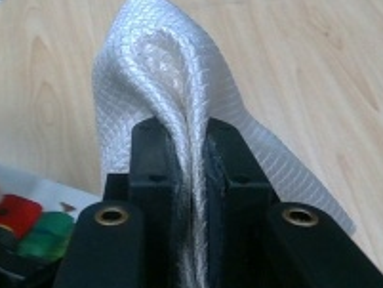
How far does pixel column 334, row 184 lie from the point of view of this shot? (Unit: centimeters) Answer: 33.6
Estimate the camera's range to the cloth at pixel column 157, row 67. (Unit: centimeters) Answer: 12.1
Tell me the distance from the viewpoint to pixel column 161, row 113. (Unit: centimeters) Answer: 10.9
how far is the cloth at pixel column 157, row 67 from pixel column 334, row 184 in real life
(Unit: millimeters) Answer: 251
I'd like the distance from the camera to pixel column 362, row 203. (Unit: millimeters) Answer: 330
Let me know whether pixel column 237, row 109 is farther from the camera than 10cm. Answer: Yes.
